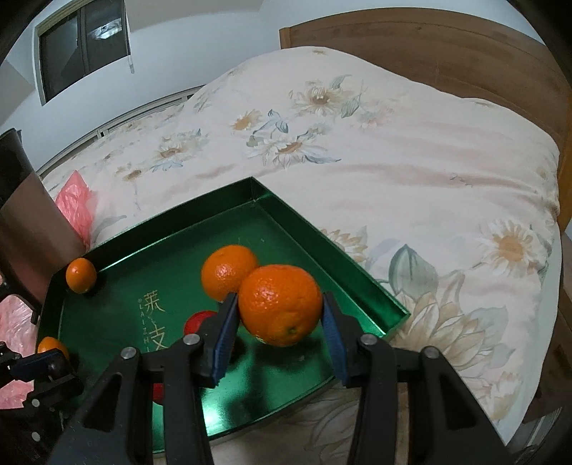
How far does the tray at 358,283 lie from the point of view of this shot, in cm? 14.2 centimetres.
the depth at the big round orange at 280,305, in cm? 9.6 centimetres.
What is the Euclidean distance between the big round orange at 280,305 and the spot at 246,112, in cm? 52.2 centimetres.
